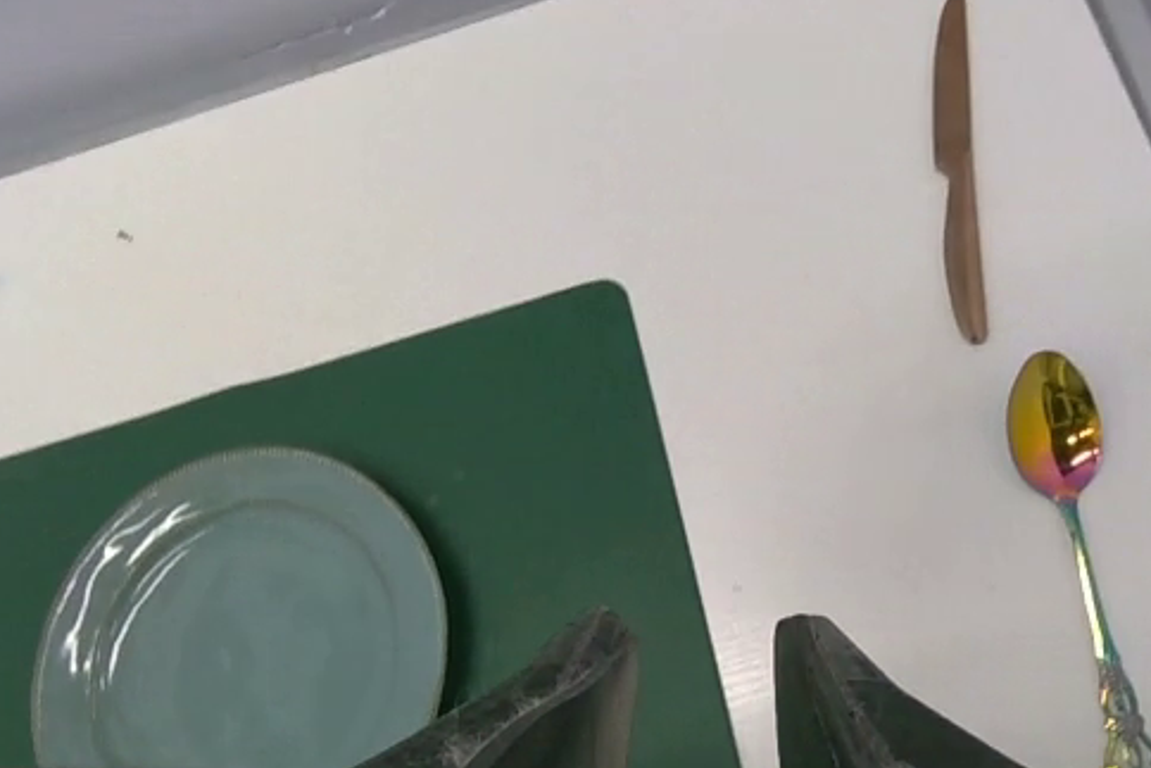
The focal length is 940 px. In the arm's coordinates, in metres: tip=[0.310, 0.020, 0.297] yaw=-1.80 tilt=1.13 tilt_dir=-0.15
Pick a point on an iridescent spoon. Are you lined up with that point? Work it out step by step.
Iridescent spoon: pixel (1059, 436)
Where the gripper would land if lowered straight down: (804, 709)
Error right in the picture ≈ 0.119 m
Error up in the picture ≈ 0.120 m
Picture right, in the arm's axes = (cos(yaw), sin(yaw)) = (cos(-1.80), sin(-1.80)) = (-0.227, -0.974)
Picture up, in the arm's axes = (-sin(yaw), cos(yaw)) = (0.974, -0.227)
Move = error right × picture right + error up × picture up = 0.119 × (-0.227, -0.974) + 0.120 × (0.974, -0.227) = (0.090, -0.143) m
New position = tip + move = (0.310, 0.020) + (0.090, -0.143) = (0.400, -0.123) m
Distance to move = √(0.090² + (-0.143)²) = 0.169 m
Lined up (within 0.02 m)? 0.169 ≥ 0.02, so no
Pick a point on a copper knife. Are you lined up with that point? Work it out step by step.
Copper knife: pixel (959, 162)
Where the gripper would land if lowered straight down: (804, 709)
Error right in the picture ≈ 0.086 m
Error up in the picture ≈ 0.284 m
Picture right, in the arm's axes = (cos(yaw), sin(yaw)) = (cos(-1.80), sin(-1.80)) = (-0.227, -0.974)
Picture up, in the arm's axes = (-sin(yaw), cos(yaw)) = (0.974, -0.227)
Move = error right × picture right + error up × picture up = 0.086 × (-0.227, -0.974) + 0.284 × (0.974, -0.227) = (0.257, -0.148) m
New position = tip + move = (0.310, 0.020) + (0.257, -0.148) = (0.567, -0.128) m
Distance to move = √(0.257² + (-0.148)²) = 0.297 m
Lined up (within 0.02 m)? 0.297 ≥ 0.02, so no
